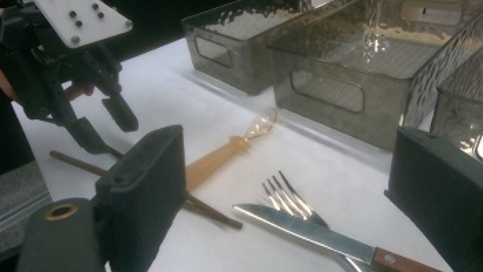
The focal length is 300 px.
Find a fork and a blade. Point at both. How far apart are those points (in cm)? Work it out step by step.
Fork: pixel (286, 199), depth ≈ 24.6 cm
Blade: pixel (306, 230), depth ≈ 21.2 cm
Gap in the image plane ≈ 1.7 cm
Depth gap = 24.6 - 21.2 = 3.4 cm
Distance = √(gap in the image plane² + depth gap²) = √(1.7² + 3.4²) = 3.8 cm
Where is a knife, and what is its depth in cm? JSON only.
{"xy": [398, 267], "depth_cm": 17.8}
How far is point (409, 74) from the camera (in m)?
0.377
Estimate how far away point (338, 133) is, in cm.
30.5
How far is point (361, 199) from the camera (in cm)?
23.7
